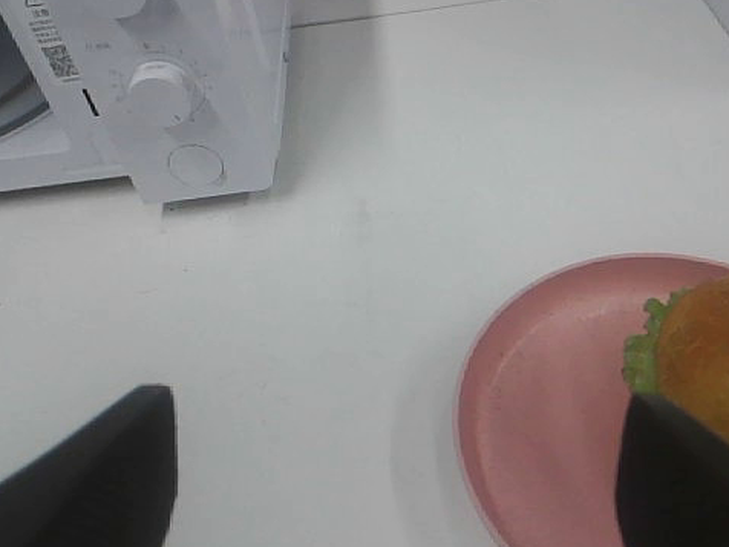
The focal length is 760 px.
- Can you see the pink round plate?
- Yes.
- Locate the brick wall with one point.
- The camera can't see the brick wall from here.
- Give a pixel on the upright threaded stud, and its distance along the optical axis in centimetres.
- This image doesn't seem to have an upright threaded stud in it.
